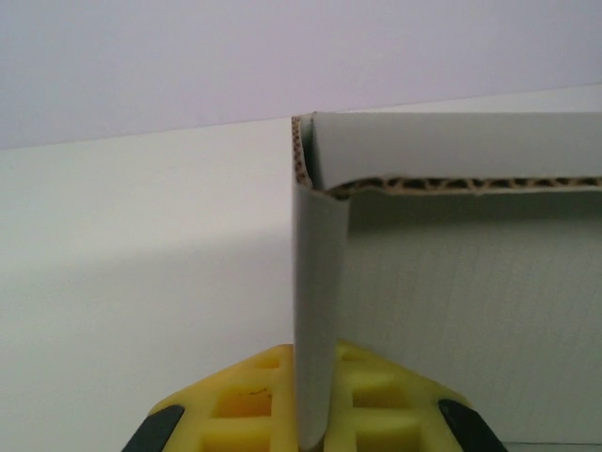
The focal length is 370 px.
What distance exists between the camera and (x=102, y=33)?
41.7cm

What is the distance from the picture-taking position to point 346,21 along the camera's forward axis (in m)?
0.46

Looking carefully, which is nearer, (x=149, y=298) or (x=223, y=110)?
(x=149, y=298)

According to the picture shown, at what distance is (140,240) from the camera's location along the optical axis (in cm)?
34.7

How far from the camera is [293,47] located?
18.28 inches

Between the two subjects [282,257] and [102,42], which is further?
[102,42]

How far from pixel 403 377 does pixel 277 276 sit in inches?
10.20

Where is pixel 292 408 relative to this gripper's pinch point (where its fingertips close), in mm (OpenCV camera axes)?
(-3, -4, -31)

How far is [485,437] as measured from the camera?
53mm

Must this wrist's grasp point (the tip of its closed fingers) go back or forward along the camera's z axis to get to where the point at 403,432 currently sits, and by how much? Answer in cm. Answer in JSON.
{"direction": "back", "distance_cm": 3.6}

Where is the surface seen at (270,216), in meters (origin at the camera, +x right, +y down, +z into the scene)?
(-0.028, -0.010, 0.382)

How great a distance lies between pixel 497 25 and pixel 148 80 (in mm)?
468

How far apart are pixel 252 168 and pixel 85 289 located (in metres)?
0.22

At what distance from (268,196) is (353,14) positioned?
0.836ft

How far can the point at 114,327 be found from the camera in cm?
28.2

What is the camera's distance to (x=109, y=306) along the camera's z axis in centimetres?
29.5

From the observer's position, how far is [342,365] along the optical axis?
3.03 inches

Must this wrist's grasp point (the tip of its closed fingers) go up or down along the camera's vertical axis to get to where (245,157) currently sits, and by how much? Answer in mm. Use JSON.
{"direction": "up", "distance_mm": 119}

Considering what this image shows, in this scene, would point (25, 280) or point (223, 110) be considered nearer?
point (25, 280)

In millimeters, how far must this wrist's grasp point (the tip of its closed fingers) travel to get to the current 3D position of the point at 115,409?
209

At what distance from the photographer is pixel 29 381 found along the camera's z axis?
24.9 centimetres

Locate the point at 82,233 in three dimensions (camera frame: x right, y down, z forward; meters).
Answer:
(-0.206, 0.007, 0.349)

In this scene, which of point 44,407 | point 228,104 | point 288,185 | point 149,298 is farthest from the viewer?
point 228,104

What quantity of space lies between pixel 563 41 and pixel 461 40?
6.61 inches

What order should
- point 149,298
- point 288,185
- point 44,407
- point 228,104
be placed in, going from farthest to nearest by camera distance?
point 228,104 → point 288,185 → point 149,298 → point 44,407

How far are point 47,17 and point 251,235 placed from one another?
336 mm

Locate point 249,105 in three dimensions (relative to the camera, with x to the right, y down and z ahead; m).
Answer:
(-0.066, -0.164, 0.503)
